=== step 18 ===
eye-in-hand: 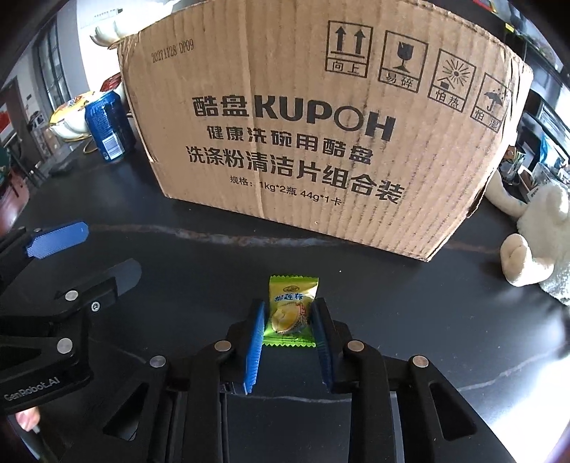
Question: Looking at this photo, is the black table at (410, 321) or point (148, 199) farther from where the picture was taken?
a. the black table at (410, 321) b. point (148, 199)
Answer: b. point (148, 199)

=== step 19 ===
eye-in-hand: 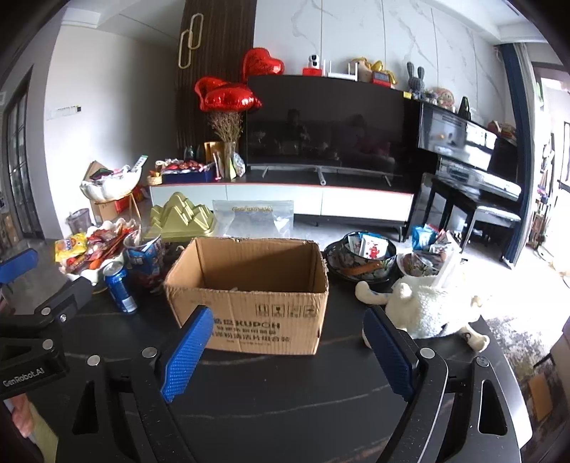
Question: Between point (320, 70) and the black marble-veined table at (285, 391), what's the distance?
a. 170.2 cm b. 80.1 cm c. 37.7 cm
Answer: a. 170.2 cm

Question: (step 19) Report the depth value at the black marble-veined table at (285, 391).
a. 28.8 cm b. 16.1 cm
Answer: a. 28.8 cm

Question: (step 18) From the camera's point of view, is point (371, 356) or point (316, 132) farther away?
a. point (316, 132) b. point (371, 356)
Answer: a. point (316, 132)

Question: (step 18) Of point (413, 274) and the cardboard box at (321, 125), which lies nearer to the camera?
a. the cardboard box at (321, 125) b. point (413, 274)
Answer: a. the cardboard box at (321, 125)

